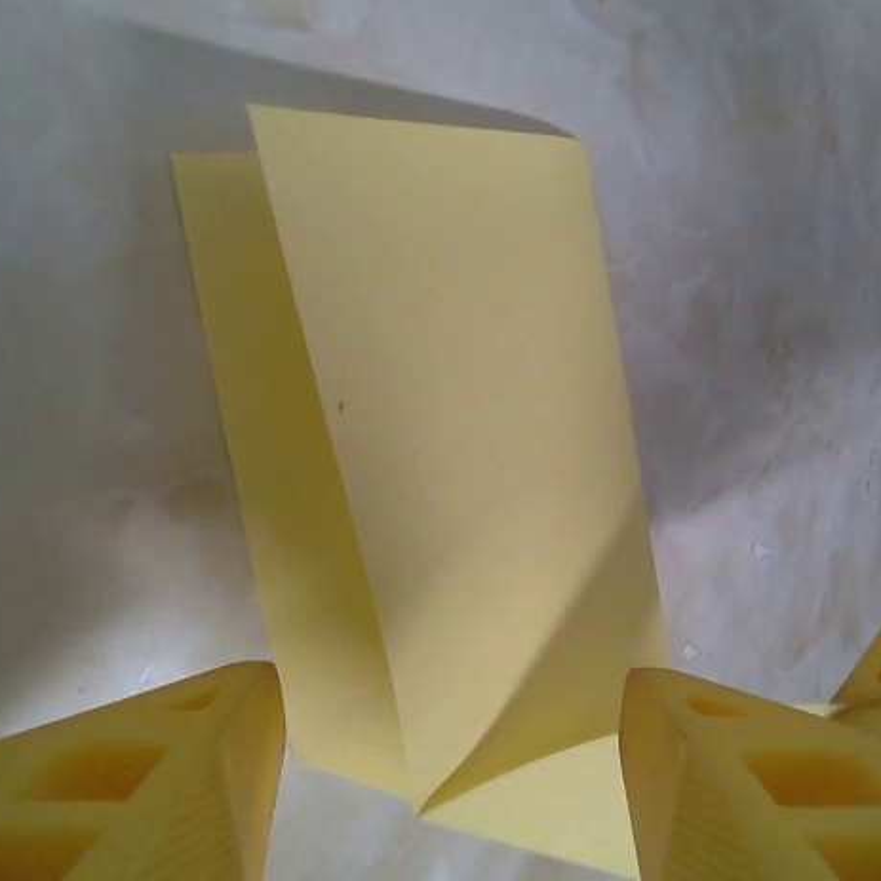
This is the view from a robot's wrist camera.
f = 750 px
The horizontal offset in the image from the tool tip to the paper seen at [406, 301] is 0.7 cm to the left.
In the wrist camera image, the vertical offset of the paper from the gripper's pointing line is 4.1 cm up.
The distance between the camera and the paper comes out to 11.0 cm.
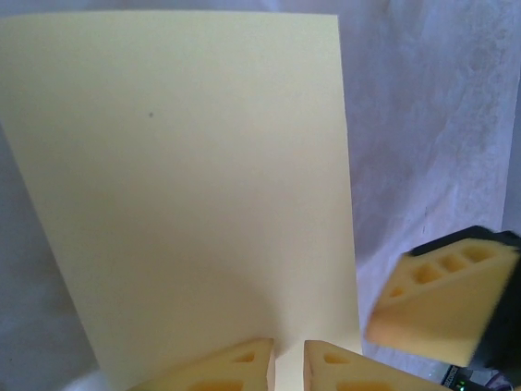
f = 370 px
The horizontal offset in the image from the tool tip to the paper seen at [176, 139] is 2.2 cm to the left.
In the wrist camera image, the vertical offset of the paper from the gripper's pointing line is 5.6 cm up.
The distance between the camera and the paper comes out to 6.9 cm.
